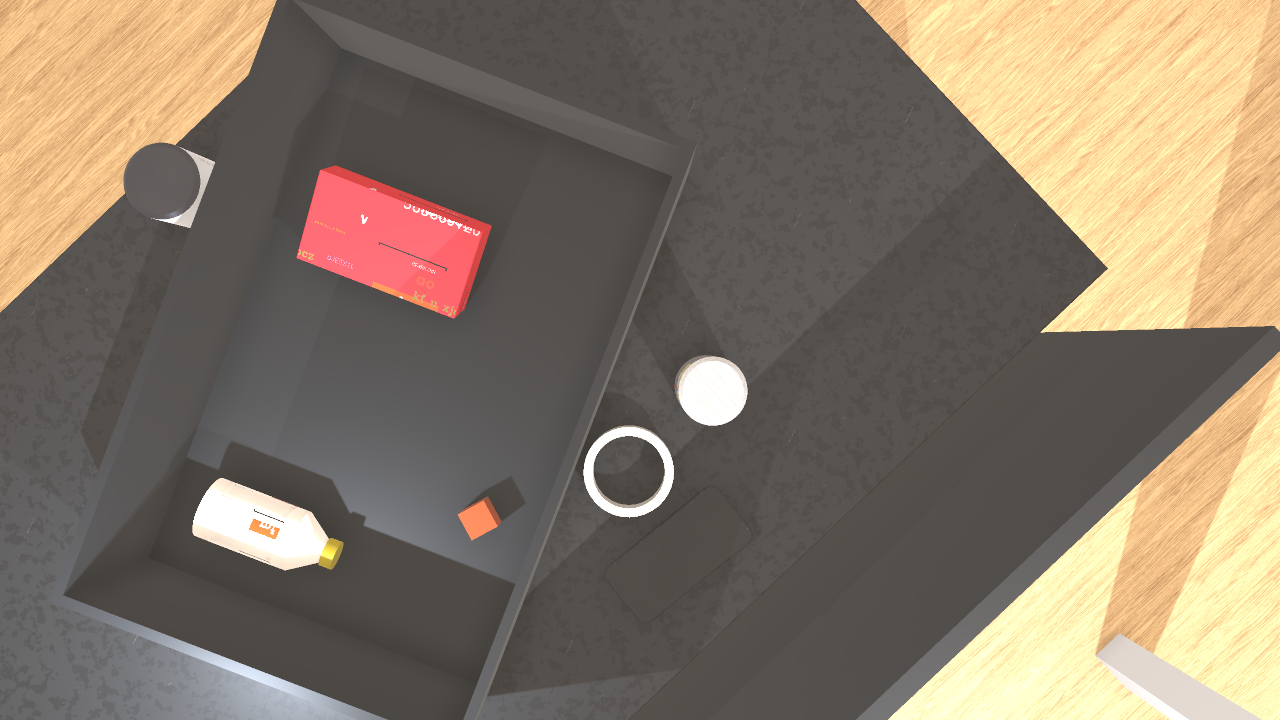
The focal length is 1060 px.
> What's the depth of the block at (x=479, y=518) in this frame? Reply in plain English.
Seen from the camera, the block at (x=479, y=518) lies at a depth of 43.3 in.
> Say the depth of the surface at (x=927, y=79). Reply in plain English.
The surface at (x=927, y=79) lies at roughly 44.3 in from the camera.
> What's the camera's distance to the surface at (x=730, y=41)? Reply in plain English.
The distance between the lens and the surface at (x=730, y=41) is 44.3 in.
